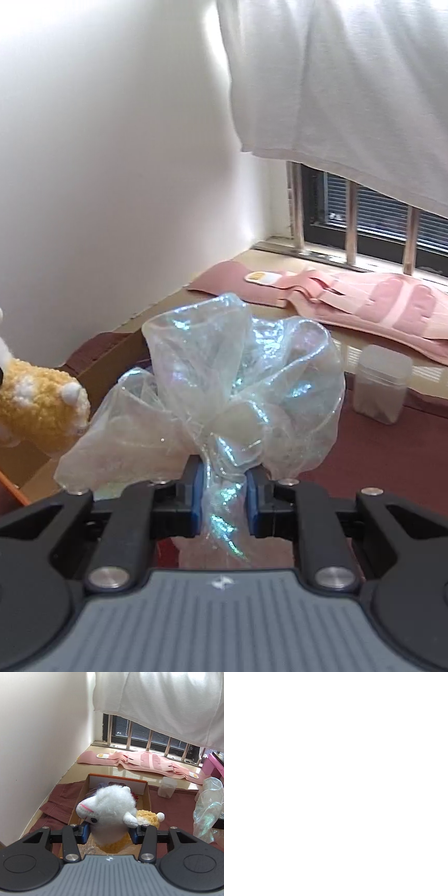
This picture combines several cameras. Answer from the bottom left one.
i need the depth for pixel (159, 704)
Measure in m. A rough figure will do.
0.56 m.

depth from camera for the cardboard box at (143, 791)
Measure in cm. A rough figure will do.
50 cm.

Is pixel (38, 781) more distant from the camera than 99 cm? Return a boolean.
False

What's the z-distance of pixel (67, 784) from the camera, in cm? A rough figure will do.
51 cm.

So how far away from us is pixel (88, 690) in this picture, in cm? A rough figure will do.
59 cm.

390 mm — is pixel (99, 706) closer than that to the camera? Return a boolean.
False

